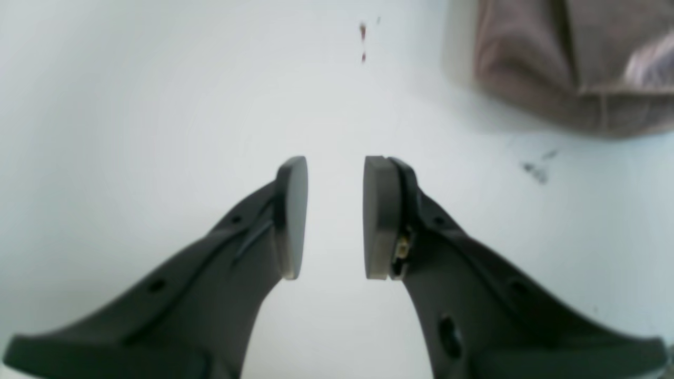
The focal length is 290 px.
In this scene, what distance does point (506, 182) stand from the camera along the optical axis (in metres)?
0.147

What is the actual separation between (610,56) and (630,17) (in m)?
0.015

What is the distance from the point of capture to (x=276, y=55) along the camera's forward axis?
0.183m

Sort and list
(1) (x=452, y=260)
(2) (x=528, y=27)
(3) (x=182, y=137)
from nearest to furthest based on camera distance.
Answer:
(1) (x=452, y=260) < (2) (x=528, y=27) < (3) (x=182, y=137)

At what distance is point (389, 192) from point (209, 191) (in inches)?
5.42

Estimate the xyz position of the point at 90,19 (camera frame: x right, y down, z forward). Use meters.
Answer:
(-0.201, -0.138, 0.223)

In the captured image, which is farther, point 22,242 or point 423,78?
point 22,242

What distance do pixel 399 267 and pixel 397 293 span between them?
0.068 metres

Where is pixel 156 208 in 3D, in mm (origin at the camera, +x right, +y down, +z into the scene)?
(-126, 11, 193)

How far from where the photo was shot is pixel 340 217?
0.163 m

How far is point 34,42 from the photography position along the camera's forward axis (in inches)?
9.35

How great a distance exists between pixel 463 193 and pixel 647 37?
3.59 inches

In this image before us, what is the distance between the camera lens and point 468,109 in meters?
0.154

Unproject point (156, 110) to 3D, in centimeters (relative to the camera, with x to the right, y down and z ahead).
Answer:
(-13.1, -5.8, 20.1)

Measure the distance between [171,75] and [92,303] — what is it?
170 mm

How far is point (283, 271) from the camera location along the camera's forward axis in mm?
98

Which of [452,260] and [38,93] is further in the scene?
[38,93]

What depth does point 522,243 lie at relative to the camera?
14.3 centimetres

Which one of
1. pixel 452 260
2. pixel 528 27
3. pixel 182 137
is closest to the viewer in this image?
pixel 452 260

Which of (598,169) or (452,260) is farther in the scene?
(598,169)

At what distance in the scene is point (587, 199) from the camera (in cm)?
13.9

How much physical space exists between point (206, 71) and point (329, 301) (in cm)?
17.1

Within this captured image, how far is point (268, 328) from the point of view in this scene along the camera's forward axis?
6.61 inches
